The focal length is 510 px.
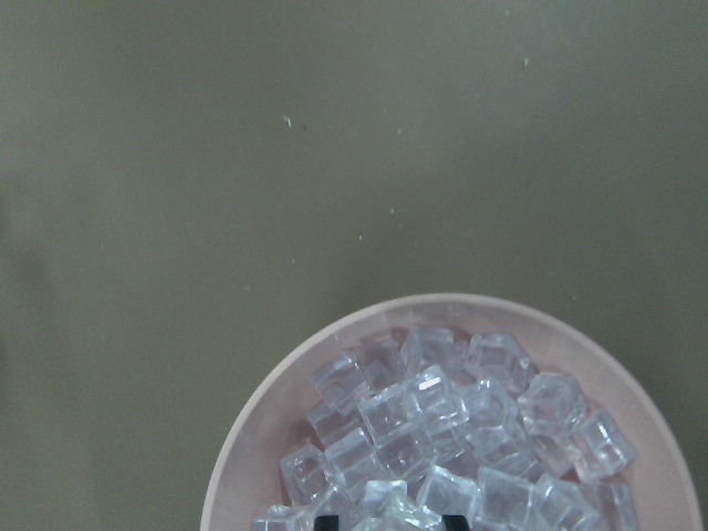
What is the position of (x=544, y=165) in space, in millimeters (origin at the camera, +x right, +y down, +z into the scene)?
(126, -68, 340)

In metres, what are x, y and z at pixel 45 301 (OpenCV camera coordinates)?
(-0.203, 0.022, 0.337)

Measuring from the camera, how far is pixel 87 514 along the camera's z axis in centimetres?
31.6

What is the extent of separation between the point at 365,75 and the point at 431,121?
0.056 m

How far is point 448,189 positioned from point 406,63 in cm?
9.4

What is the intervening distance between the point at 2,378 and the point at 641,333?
1.327ft

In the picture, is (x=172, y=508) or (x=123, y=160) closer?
(x=172, y=508)

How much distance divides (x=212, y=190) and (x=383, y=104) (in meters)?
0.129

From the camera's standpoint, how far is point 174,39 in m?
0.364

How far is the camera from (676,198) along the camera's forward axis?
337 mm

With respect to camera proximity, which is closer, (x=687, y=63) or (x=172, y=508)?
(x=172, y=508)

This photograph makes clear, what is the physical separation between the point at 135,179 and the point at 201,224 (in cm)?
5.6

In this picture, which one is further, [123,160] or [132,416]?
[123,160]

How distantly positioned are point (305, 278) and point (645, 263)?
0.717 feet

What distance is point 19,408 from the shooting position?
0.326 metres

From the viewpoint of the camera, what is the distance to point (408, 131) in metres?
0.347

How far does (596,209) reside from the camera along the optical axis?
0.336 meters

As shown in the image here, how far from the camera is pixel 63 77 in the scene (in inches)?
14.16

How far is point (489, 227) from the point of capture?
0.334 meters

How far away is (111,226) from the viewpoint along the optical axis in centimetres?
34.4

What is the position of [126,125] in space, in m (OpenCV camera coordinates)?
(-0.157, -0.098, 0.353)
